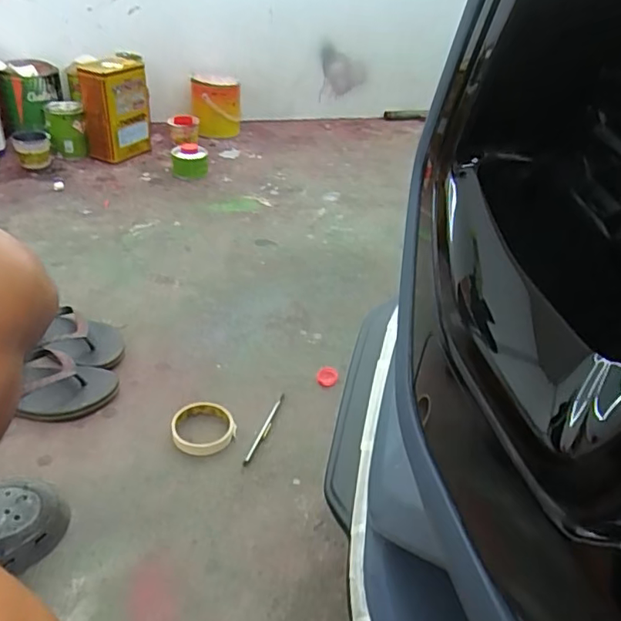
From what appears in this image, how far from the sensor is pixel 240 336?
0.963m

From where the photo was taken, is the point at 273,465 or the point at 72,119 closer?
the point at 273,465

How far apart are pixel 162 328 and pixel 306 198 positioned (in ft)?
1.964

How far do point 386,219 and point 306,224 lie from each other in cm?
19.6

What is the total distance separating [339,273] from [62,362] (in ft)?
1.825

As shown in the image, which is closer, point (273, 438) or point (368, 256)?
point (273, 438)

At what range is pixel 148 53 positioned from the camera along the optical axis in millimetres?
1713

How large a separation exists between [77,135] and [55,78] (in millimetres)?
203

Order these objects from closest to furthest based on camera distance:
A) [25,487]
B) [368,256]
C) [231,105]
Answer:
[25,487] → [368,256] → [231,105]

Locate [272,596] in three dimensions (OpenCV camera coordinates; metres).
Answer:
(-0.042, 0.314, 0.605)

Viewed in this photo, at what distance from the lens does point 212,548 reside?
65.0cm

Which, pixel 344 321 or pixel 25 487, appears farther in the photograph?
pixel 344 321

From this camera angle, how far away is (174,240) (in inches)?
47.24

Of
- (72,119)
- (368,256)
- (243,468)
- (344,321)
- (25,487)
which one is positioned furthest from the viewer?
(72,119)

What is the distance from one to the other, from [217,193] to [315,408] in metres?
0.760

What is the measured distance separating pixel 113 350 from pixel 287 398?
0.294 metres

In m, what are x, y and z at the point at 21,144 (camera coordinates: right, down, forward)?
(-0.762, -0.438, 1.455)

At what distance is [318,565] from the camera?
0.634 m

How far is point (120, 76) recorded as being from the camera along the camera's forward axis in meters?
1.450

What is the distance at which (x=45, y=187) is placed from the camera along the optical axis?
1382mm

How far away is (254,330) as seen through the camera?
972mm

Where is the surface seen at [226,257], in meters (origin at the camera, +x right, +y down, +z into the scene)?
(-0.173, -0.109, 1.139)

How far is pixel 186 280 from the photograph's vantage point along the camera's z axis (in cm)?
106.3
